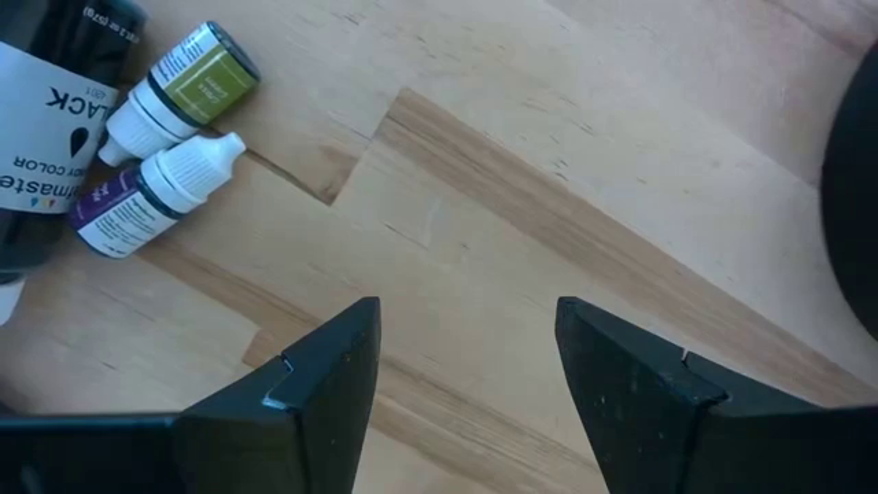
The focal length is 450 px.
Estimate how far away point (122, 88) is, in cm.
12.6
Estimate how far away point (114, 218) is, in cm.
11.7
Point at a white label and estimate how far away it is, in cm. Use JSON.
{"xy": [56, 104], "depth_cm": 10.6}
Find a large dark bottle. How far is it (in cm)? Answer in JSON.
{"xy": [69, 39], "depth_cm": 10.4}
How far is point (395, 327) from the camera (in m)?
0.143
